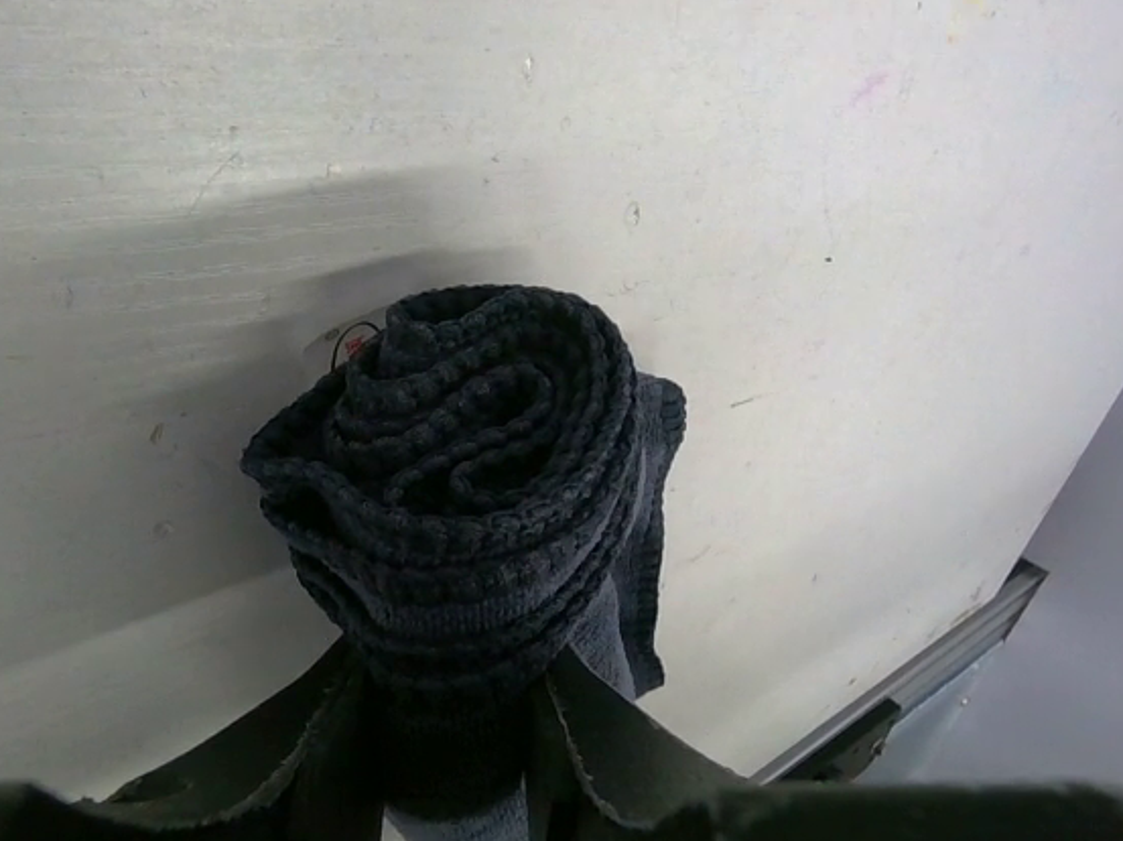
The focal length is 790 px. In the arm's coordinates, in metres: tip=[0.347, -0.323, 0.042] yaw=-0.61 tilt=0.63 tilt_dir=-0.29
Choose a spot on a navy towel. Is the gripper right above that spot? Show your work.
Navy towel: at (461, 486)
Spot straight below the gripper: (387, 529)
Gap right in the image ≈ -0.008 m, ignoring height (the point only appears right of the landing spot because of the viewpoint)
Gap up in the image ≈ 0.042 m
Image right, in the arm's axes = (cos(yaw), sin(yaw)) = (cos(-0.61), sin(-0.61)) = (0.820, -0.573)
Image up, in the arm's axes = (-sin(yaw), cos(yaw)) = (0.573, 0.820)
Move = gap right × image right + gap up × image up = -0.008 × (0.820, -0.573) + 0.042 × (0.573, 0.820) = (0.018, 0.039) m
New position = tip + move = (0.347, -0.323) + (0.018, 0.039) = (0.365, -0.284) m
Distance to move = √(0.018² + 0.039²) = 0.043 m
Lined up (within 0.02 m)? 0.043 ≥ 0.02, so no
